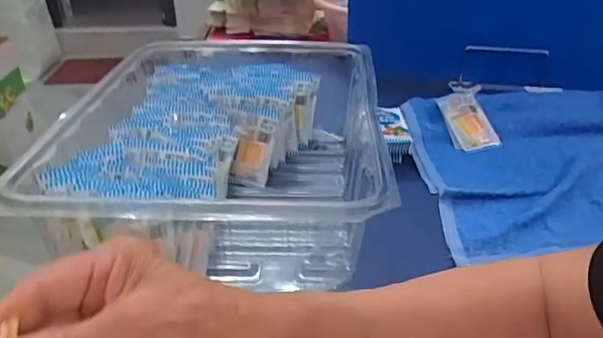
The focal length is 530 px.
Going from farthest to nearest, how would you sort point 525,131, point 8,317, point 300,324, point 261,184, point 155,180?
point 525,131 → point 261,184 → point 155,180 → point 300,324 → point 8,317

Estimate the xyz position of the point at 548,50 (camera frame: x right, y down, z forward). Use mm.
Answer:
(430, -207, 910)

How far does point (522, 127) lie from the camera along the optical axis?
31.68 inches

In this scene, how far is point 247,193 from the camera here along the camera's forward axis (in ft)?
2.25

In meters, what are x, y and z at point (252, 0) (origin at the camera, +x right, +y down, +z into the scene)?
(-0.120, -0.413, 1.297)

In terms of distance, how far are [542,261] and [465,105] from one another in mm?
499

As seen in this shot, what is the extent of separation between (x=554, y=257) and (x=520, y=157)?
450 mm

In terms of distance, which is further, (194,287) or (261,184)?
(261,184)

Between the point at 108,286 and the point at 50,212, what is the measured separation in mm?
210

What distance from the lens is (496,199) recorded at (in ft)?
2.14

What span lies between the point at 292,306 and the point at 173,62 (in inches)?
24.24

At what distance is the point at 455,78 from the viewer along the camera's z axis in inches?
39.71

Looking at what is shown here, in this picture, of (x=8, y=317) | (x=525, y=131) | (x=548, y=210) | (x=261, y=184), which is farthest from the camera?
(x=525, y=131)

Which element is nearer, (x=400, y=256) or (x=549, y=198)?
(x=400, y=256)

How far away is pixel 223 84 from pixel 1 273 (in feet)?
3.75

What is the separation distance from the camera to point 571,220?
62.1cm

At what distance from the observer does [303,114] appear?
2.608 ft

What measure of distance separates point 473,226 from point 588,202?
0.539 ft

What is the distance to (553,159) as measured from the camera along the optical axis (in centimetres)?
74.0

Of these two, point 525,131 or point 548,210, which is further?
point 525,131

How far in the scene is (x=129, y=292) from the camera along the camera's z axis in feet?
0.82

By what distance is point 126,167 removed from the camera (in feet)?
1.82

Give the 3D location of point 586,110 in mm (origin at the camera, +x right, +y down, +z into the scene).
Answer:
(456, -94, 833)
